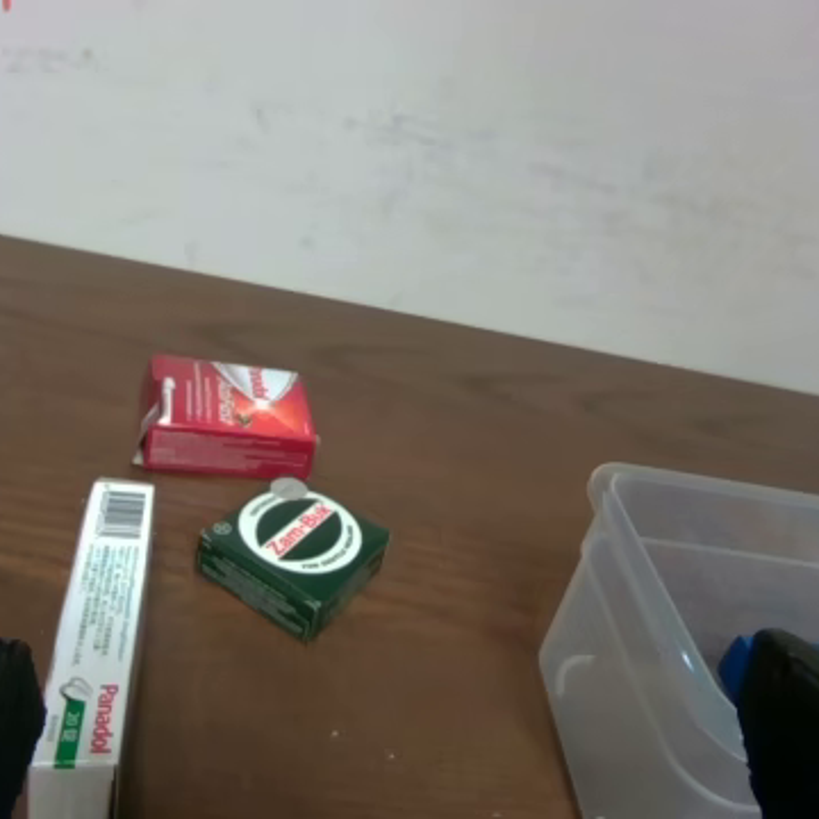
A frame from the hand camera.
> left or right: which way does the white Panadol box at (96, 649) go to reach the green square box at (292, 553)?
right
> To be at the white Panadol box at (96, 649), must the red box at (226, 424) go farther from the camera or closer to it?
closer
> Compared to the red box at (226, 424), which way vertically is the green square box at (292, 553) in the image, down or up?
down
> Right or left? Which way must the red box at (226, 424) be moved for it to appear horizontally centred in the photo?
right
> With the red box at (226, 424) as the reference, is the white Panadol box at (96, 649) down or up on screen?
down
> Is the green square box at (292, 553) narrow enough for the robot's fingers, which open to 150 mm? Yes or no?
yes
> Assess: is the red box at (226, 424) narrow enough for a finger spread of 50 mm? Yes or no?
no
